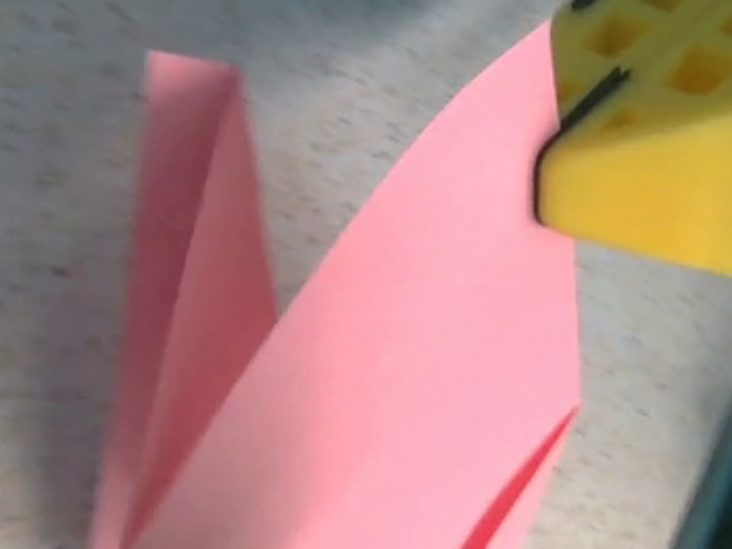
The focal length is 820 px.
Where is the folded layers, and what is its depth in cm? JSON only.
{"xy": [374, 454], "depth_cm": 13.1}
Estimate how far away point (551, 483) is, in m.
0.299
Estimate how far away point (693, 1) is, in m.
0.136
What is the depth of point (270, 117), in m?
0.217
